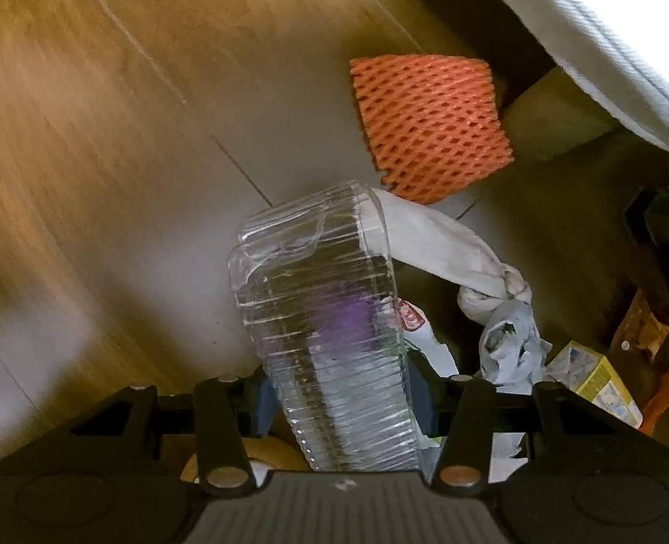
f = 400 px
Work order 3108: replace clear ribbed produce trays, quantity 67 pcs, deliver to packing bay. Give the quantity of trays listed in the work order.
67 pcs
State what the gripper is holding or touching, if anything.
The gripper has a clear, ribbed plastic container between its fingers.
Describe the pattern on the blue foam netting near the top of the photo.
It's orange, with a diamond-like mesh pattern.
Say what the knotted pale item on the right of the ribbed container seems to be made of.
Thin plastic, like a bag
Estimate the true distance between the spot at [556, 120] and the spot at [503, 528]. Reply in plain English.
Roughly 20 centimeters.
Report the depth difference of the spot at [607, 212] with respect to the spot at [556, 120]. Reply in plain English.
Around 6 centimeters deeper.
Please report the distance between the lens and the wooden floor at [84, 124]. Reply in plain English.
21 centimeters.
